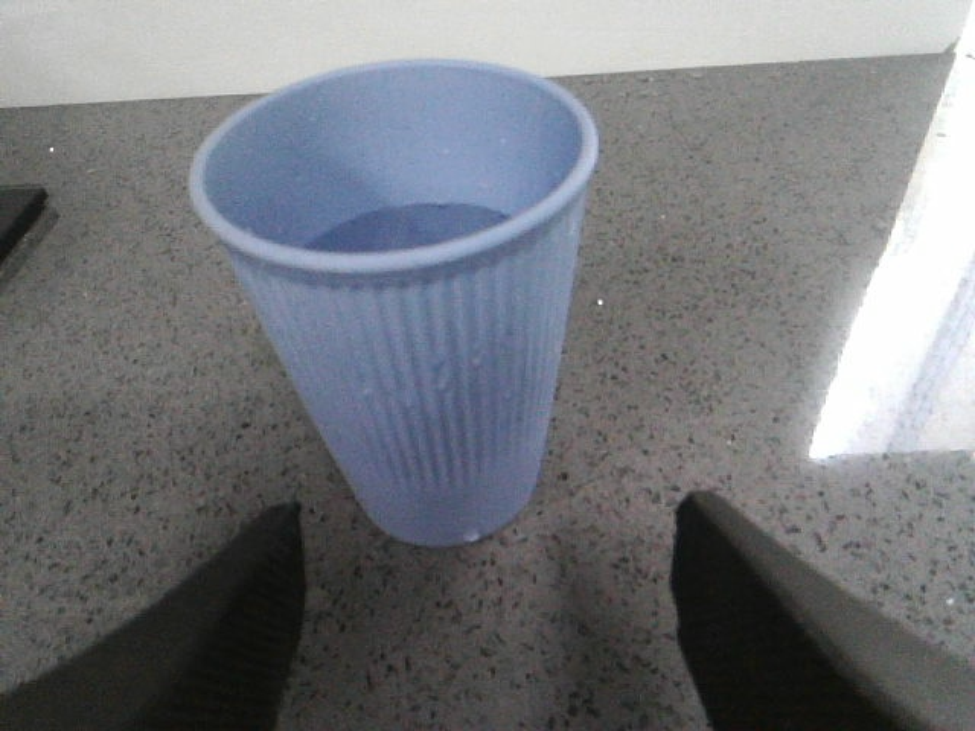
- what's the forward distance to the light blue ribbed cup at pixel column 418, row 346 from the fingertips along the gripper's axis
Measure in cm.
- 3.4 centimeters.
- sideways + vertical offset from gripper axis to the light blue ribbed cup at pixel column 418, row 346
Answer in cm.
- Left by 1.4 centimeters; up by 2.2 centimeters.
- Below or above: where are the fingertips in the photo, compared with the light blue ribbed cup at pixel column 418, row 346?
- Below.
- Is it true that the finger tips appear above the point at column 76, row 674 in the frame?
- Yes.
